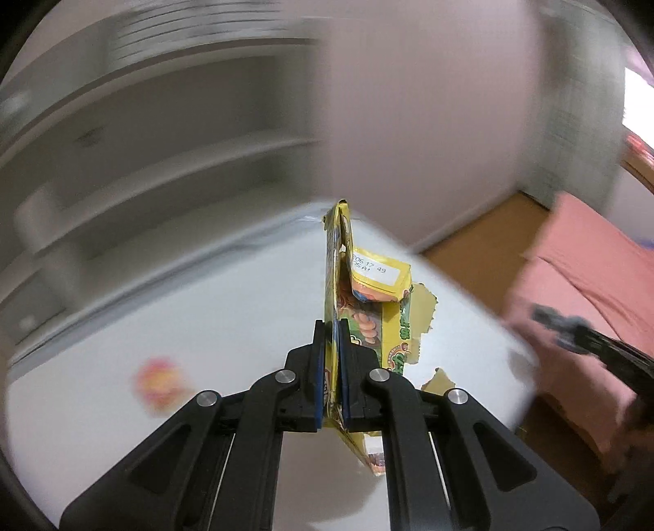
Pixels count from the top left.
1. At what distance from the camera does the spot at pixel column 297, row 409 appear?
65 millimeters
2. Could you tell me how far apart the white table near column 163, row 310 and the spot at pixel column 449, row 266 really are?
1282 millimeters
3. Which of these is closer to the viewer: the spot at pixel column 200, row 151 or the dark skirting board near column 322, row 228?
Can't see any dark skirting board
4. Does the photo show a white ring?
No
